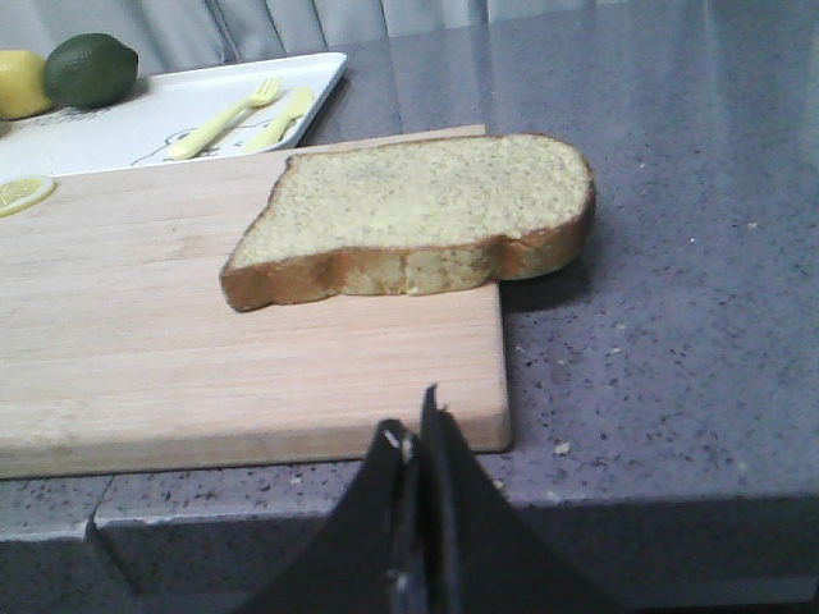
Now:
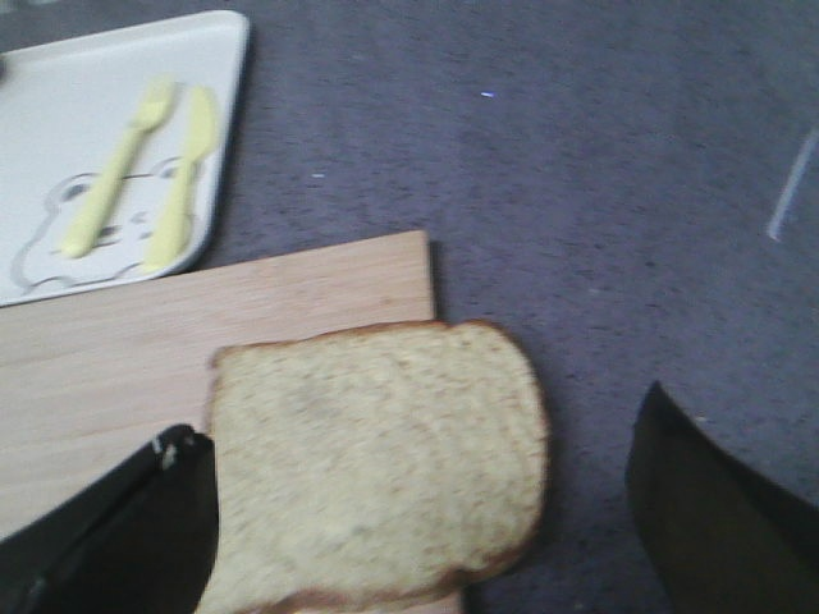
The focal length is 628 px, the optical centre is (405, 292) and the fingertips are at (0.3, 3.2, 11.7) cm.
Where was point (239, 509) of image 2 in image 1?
[299, 217]
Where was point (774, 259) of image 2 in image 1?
out of view
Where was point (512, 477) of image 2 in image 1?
[555, 197]
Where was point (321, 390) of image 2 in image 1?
[381, 167]
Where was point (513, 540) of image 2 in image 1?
[554, 224]
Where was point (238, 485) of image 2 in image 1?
[301, 207]
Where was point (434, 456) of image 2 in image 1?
[482, 188]
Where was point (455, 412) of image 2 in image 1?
[503, 171]
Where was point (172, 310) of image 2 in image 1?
[257, 163]
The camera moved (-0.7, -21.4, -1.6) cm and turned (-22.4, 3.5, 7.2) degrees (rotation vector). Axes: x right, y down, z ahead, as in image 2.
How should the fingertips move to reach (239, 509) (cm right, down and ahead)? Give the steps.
In image 1: (299, 217)
Lens distortion: small
Without the rotation = (299, 217) rotated by (22.4, -3.5, -7.2) degrees = (215, -42)
Disparity in y = -42 - 509 = -551 px
Pixels from centre = -42 - 292 = -334 px
Depth = (focal length · move down - pixels from centre · move ahead) / disparity = (628 · (-21.4) - (-334) · (-1.6)) / (-551) = (-13439.2 - 534.4) / (-551) = -13973.6 / (-551) = 25.4 cm
Right of the camera = (x - centre x) · depth / focal length = (239 - 405) · 25.4 / 628 = -6.7 cm
Down from the camera = (y - centre y) · depth / focal length = (509 - 292) · 25.4 / 628 = 8.8 cm
From the fingertips = (right, down, depth) - fingertips = (-6.7, 8.8, 25.4) - (0.3, 3.2, 11.7) = (-7.0, 5.6, 13.7) cm
Between the fingers? no
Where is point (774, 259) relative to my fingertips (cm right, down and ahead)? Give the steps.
In image 1: out of view, so can't triangulate
Estimated depth ≈ 31.0 cm
Right of the camera ≈ 18.0 cm
Down from the camera ≈ -1.6 cm
From the fingertips = (right, down, depth) - fingertips = (18.0, -1.6, 31.0) - (0.3, 3.2, 11.7) = (17.7, -4.8, 19.3) cm
Between the fingers? no
